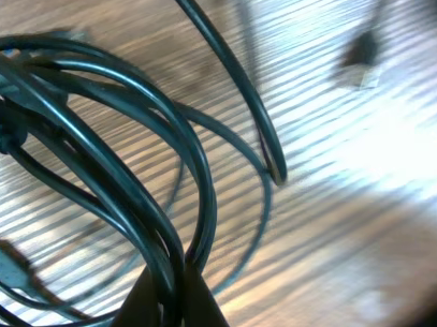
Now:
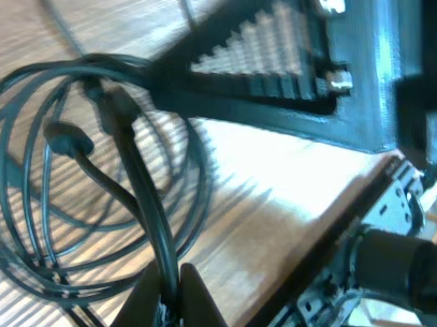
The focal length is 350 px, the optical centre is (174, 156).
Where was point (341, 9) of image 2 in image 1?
out of view
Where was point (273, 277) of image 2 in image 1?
[412, 305]
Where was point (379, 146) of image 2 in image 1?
moved
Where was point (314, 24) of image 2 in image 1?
out of view
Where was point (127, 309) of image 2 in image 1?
on the gripper
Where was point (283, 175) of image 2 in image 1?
out of view
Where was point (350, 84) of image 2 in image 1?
out of view
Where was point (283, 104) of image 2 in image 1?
moved
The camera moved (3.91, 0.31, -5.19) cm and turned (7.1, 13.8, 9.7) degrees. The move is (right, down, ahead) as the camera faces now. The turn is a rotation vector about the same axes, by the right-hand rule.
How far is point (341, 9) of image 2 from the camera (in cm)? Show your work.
Same point in image 1: out of view, so can't triangulate
Depth ≈ 8.9 cm
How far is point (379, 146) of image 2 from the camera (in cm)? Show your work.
Same point in image 1: it moved, so can't triangulate
Depth ≈ 10.1 cm
